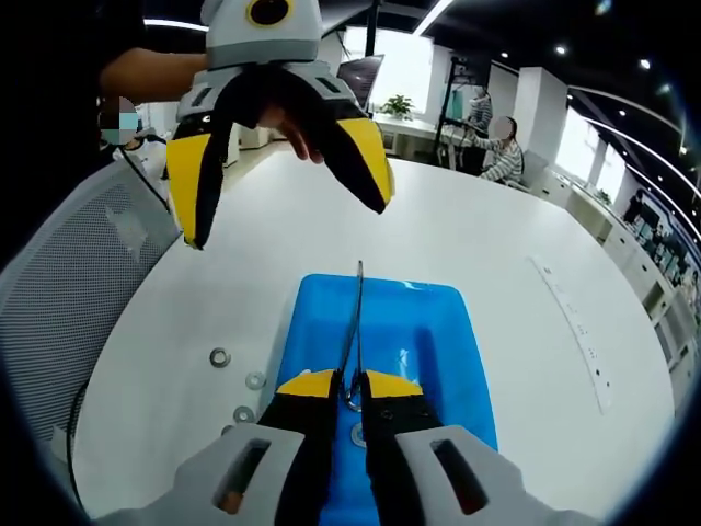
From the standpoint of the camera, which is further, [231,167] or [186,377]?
[231,167]

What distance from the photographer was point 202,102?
0.251 feet

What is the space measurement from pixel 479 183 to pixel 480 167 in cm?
173.0

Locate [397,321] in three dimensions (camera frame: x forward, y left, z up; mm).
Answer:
(191, -38, -46)

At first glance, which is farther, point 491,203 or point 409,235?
point 491,203

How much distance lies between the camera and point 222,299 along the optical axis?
0.204 metres

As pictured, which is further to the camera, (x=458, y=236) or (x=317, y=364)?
(x=458, y=236)

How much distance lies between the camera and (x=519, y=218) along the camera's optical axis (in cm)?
44.9

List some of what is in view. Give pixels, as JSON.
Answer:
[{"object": "grey mesh chair", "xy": [100, 285]}]

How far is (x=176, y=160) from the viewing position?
0.209ft

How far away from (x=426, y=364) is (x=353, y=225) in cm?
21.9

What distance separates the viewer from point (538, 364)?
0.170 meters

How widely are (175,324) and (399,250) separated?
272mm

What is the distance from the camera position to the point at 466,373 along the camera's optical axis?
12.9cm

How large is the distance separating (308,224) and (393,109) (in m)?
2.907

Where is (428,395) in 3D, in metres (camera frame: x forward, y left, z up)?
(0.151, -0.058, -0.097)

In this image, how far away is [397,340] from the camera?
18.9cm

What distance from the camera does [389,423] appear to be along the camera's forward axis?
6.4 cm
